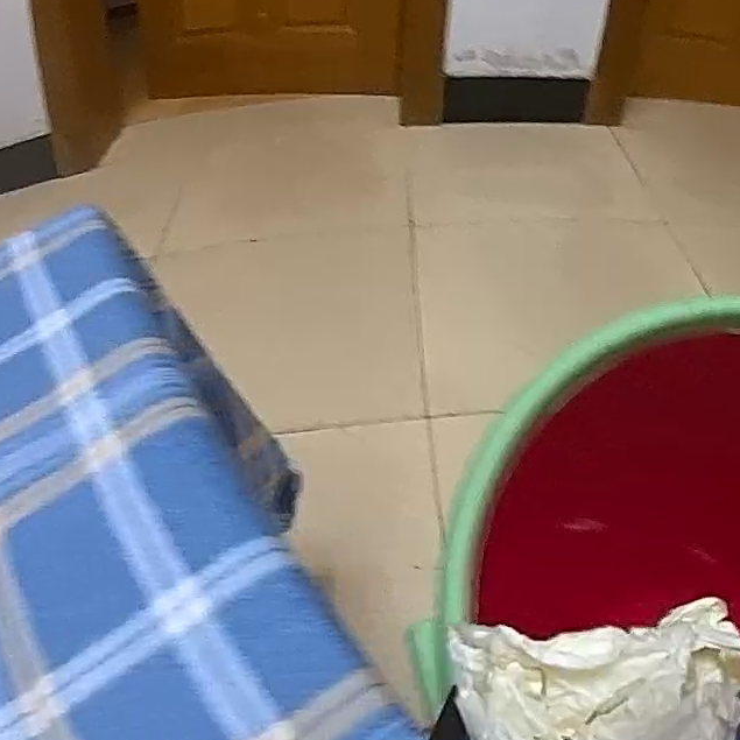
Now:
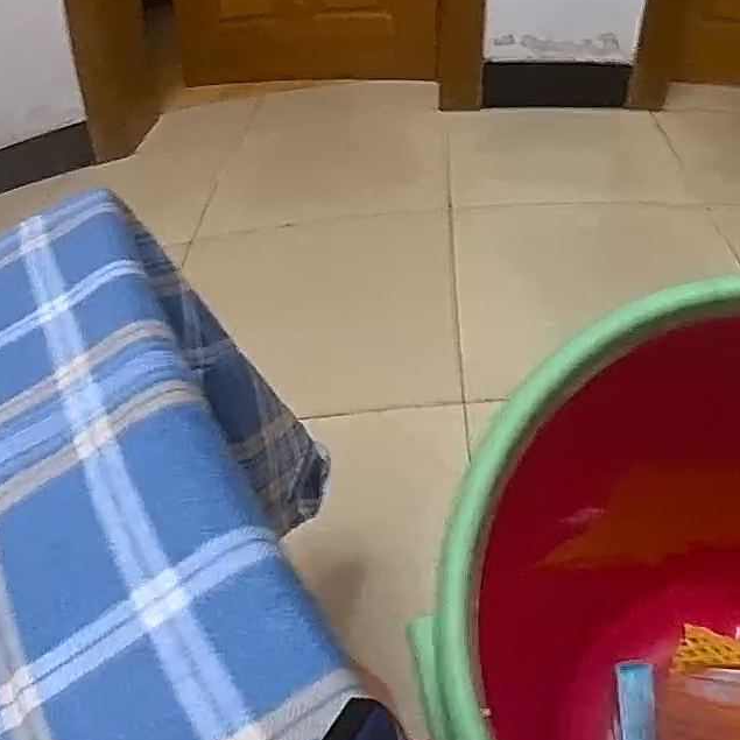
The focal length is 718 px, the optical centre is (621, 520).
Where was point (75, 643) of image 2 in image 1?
[97, 651]
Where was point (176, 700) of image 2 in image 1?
[202, 703]
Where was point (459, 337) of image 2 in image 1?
[423, 352]
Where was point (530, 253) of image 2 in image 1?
[492, 268]
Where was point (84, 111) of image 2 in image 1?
[48, 123]
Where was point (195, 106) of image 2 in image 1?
[158, 119]
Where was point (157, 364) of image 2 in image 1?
[163, 380]
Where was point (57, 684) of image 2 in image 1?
[81, 691]
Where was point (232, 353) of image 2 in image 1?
[210, 369]
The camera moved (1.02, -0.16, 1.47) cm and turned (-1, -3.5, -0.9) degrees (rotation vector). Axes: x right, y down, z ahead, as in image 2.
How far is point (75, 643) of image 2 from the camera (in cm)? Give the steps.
Same point in image 1: (97, 651)
Lens distortion: too large to triangulate
Estimated depth ≈ 13.3 cm
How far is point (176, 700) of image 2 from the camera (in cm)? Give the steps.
Same point in image 1: (202, 703)
Lens distortion: too large to triangulate
Estimated depth ≈ 13.1 cm
